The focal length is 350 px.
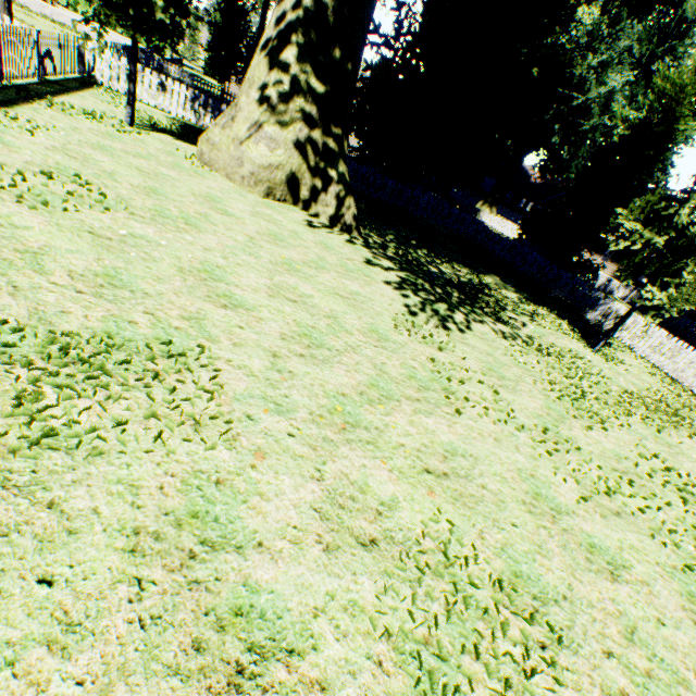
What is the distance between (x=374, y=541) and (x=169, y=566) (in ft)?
5.19

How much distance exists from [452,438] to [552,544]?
4.93 feet

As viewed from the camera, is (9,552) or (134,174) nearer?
(9,552)

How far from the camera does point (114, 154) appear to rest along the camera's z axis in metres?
8.17

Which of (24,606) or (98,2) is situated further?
(98,2)

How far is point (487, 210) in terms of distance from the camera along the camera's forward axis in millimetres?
48438

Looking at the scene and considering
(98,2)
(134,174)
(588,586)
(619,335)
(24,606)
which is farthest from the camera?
(619,335)

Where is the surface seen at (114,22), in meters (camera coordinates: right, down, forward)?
(-5.79, -8.08, 8.63)

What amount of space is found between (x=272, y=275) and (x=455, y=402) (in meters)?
3.87

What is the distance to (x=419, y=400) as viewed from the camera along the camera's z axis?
5012 millimetres

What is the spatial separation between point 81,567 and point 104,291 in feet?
10.3

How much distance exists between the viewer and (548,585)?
334 centimetres

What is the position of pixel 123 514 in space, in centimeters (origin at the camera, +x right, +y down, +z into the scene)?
(-154, 114, 238)

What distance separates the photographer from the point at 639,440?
7.19 m

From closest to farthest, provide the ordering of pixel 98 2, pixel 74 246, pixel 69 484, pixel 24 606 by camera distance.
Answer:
pixel 24 606
pixel 69 484
pixel 74 246
pixel 98 2

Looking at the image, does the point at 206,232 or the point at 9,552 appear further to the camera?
the point at 206,232

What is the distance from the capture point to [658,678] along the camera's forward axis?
3021mm

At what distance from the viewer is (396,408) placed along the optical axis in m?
4.64

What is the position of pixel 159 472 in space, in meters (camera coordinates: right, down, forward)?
(-1.47, 0.97, 2.71)

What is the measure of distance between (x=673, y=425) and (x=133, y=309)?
1197 cm

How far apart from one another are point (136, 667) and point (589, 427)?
24.4 feet

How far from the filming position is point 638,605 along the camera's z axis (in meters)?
3.61

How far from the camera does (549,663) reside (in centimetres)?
272
